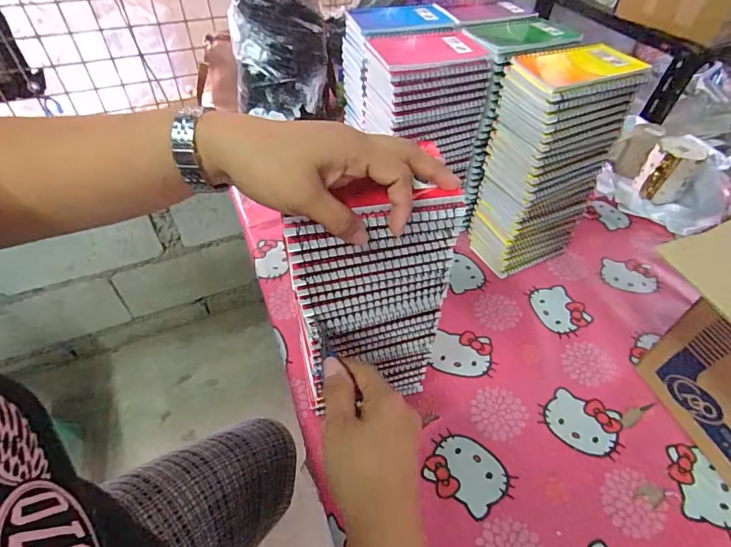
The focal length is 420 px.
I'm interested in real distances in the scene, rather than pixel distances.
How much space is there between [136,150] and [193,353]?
1.186 m

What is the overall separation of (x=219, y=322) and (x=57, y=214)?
3.829 feet

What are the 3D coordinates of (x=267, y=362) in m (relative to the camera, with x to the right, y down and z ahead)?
(-0.309, 0.281, 1.326)

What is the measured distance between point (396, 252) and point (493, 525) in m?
0.301

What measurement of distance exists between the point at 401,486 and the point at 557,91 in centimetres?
41.3

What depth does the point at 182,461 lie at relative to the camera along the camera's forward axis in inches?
21.18

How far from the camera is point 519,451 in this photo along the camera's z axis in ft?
1.531

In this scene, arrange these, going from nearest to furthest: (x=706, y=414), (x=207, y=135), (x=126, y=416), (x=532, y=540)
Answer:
(x=207, y=135), (x=532, y=540), (x=706, y=414), (x=126, y=416)

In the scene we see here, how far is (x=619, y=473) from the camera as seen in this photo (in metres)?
0.452

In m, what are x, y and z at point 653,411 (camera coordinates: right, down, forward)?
(0.343, 0.164, 0.500)

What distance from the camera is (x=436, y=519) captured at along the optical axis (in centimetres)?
42.1

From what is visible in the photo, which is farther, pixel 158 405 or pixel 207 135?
pixel 158 405

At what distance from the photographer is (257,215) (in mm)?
742

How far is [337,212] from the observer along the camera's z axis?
0.269 metres

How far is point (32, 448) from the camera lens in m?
0.234

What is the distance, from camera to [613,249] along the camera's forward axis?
678 mm

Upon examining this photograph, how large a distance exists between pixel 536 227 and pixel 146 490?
1.965ft

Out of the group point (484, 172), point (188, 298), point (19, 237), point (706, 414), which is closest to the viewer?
point (19, 237)

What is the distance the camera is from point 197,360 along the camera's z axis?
52.37 inches

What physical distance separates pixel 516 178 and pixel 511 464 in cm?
34.2

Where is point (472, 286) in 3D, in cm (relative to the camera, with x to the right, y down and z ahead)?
(16.0, 2.0, 62.5)

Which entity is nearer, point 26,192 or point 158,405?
point 26,192

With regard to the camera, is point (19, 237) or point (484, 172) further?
point (484, 172)
